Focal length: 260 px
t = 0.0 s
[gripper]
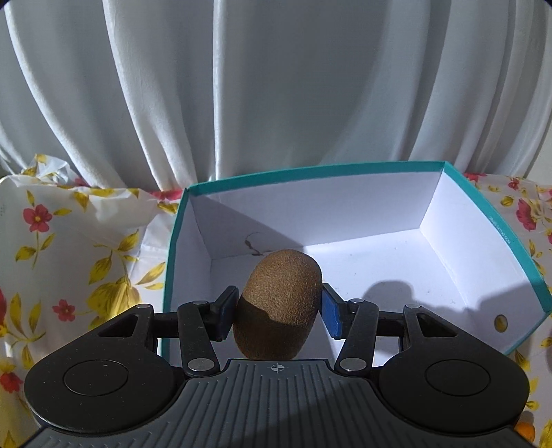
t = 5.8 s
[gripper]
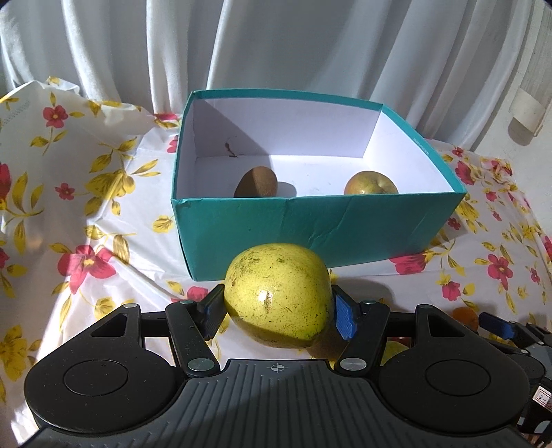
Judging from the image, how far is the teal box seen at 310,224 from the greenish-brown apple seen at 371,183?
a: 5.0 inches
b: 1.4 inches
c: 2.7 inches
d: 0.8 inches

a

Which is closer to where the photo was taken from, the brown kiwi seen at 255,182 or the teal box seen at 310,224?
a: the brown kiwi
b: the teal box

b

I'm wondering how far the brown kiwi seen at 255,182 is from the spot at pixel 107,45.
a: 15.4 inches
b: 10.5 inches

a

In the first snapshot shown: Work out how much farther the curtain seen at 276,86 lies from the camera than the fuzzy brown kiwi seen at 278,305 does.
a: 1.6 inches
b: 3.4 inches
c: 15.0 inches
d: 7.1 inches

d

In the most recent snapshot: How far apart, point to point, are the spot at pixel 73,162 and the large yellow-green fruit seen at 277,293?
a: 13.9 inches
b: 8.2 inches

a

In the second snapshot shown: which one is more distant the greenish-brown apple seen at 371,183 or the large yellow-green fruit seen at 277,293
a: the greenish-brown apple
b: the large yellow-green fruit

a

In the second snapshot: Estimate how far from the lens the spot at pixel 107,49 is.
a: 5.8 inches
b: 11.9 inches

b

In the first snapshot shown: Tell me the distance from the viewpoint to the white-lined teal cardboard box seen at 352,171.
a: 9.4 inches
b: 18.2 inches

a

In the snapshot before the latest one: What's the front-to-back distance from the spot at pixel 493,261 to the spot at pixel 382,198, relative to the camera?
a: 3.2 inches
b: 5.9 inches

a

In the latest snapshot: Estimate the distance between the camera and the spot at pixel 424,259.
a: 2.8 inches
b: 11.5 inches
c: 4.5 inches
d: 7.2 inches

b

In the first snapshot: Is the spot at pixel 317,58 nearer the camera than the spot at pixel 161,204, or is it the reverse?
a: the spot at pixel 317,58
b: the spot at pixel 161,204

a

